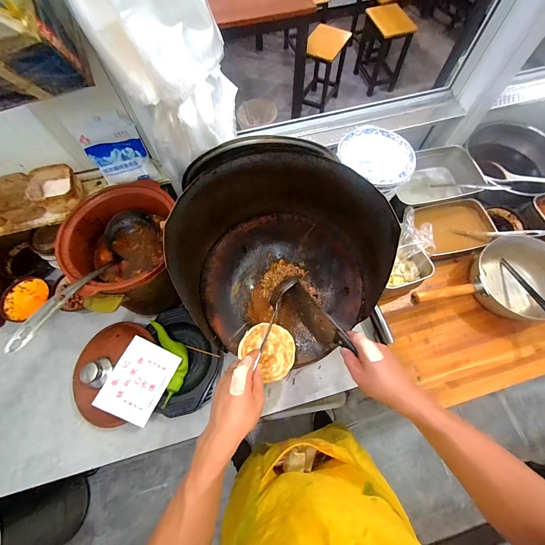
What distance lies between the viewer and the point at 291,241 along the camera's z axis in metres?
0.69

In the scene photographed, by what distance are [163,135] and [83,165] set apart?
25.4 centimetres

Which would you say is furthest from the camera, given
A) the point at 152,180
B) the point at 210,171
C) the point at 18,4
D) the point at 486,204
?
the point at 486,204

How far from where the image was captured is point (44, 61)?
1.062 ft

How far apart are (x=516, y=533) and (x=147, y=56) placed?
72.5cm

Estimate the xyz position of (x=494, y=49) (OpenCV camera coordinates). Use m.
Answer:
(0.480, -0.482, 0.594)

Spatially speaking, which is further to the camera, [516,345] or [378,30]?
[378,30]

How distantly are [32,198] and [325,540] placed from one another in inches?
28.36

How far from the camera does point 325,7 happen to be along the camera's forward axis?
6.973 ft

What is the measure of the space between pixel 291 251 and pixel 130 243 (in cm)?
37.8

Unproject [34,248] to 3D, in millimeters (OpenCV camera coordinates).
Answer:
(-575, -58, 664)

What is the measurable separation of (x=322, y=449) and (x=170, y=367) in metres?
0.37

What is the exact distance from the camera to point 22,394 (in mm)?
657

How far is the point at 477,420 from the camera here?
135.4 cm

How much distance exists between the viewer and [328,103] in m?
2.20

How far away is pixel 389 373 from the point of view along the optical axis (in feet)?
1.37

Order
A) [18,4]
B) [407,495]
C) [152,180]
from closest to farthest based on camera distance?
[18,4], [152,180], [407,495]

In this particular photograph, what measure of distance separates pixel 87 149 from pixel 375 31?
8.441 ft

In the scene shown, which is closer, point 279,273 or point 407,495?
point 279,273

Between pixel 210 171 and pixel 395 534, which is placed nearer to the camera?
pixel 395 534

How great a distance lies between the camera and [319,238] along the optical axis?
68.3 centimetres

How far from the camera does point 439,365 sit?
2.059ft

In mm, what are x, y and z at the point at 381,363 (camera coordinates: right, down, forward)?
(170, 142, 428)
